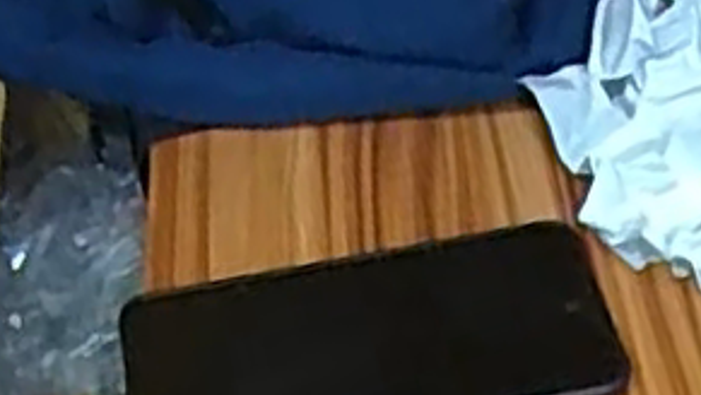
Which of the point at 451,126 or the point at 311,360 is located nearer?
the point at 311,360

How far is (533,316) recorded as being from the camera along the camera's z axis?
51.0 centimetres

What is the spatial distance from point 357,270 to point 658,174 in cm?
11.6

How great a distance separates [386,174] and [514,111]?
0.058 m

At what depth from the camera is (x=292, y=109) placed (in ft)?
1.948

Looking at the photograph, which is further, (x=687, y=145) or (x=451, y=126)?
(x=451, y=126)

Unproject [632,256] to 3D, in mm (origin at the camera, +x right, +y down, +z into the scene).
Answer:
(103, 22, 530)

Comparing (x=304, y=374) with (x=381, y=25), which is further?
(x=381, y=25)

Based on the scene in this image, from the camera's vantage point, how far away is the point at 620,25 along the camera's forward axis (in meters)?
0.557

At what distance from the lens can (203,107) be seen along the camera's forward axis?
592 millimetres

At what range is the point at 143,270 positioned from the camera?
1.796 ft

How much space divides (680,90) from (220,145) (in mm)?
185

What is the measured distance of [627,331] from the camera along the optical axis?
51.9 cm

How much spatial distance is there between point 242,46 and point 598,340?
7.37 inches

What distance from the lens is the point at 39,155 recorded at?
0.708 meters

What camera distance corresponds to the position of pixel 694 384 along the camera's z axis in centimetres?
50.6

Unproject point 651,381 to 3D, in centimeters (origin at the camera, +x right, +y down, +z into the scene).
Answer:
(10.5, 6.4, 50.8)

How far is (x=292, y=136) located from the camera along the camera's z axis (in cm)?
59.9

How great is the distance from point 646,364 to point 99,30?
0.258 meters

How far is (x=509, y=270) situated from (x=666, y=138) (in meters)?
0.079

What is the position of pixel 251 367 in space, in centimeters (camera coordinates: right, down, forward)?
(-3.5, 5.9, 50.3)
